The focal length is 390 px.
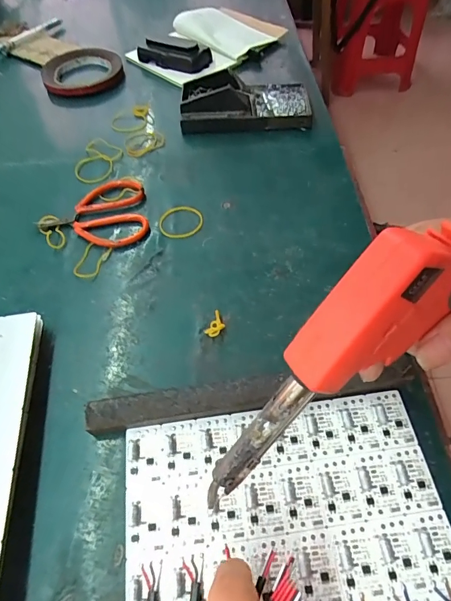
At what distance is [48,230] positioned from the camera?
1.329ft

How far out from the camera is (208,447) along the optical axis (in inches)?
10.83

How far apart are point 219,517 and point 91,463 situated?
3.84 inches

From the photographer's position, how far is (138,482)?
0.266 meters

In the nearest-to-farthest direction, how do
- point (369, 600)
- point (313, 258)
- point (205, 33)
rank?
point (369, 600), point (313, 258), point (205, 33)

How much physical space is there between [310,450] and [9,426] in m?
0.210

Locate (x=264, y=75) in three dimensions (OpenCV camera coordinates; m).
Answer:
(0.058, -0.334, 0.582)

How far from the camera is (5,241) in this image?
39.9 centimetres

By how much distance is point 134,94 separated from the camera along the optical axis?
0.570 m

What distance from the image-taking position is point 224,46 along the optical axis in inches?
23.59

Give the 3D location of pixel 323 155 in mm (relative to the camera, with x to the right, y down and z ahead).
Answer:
(113, -167, 451)

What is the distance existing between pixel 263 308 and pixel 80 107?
427 mm

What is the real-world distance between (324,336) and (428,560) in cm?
17.3

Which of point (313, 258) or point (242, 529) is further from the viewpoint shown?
point (313, 258)

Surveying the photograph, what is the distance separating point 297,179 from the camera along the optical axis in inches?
17.07

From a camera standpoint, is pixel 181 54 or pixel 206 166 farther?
pixel 181 54

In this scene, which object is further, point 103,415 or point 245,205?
point 245,205

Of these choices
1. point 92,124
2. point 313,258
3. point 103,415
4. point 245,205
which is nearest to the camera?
point 103,415

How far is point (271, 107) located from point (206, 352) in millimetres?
336

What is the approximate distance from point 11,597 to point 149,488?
9.9 cm

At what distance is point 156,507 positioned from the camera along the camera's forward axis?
0.258m

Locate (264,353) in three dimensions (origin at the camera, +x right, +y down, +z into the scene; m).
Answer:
(0.032, 0.043, 0.318)

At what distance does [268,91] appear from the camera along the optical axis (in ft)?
1.663
